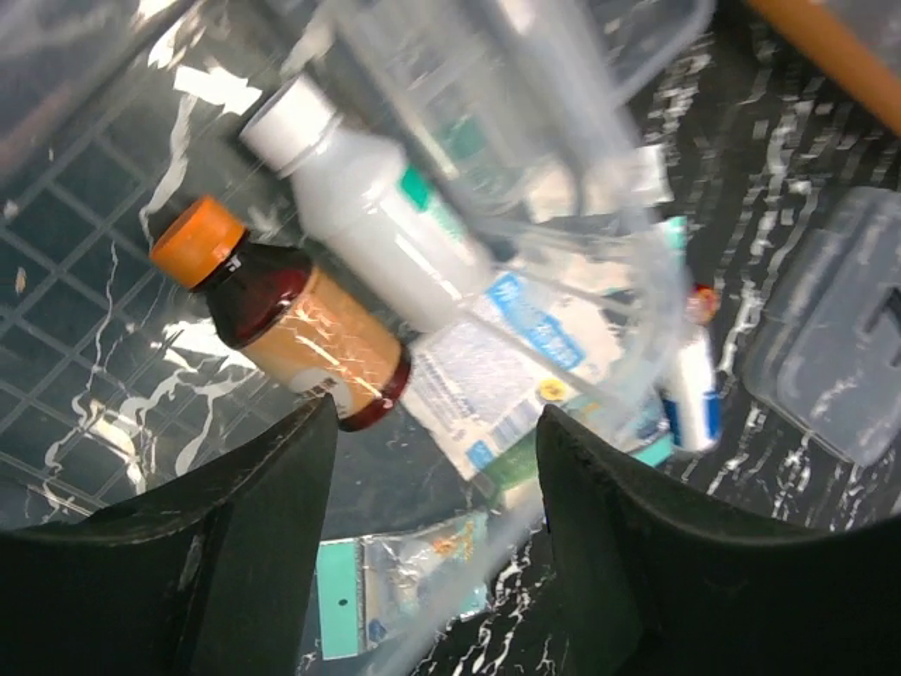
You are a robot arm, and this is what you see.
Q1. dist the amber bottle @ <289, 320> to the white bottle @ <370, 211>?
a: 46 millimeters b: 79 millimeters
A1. a

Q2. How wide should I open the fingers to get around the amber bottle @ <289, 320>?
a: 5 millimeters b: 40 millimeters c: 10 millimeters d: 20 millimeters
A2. b

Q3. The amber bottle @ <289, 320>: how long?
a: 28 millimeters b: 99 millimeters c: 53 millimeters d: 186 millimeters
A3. b

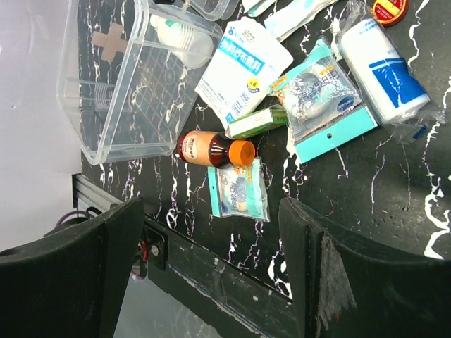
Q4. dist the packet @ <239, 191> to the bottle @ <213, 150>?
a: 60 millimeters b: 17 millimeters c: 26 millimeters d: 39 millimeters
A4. a

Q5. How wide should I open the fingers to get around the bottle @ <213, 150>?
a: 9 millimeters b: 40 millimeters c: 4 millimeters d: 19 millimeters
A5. b

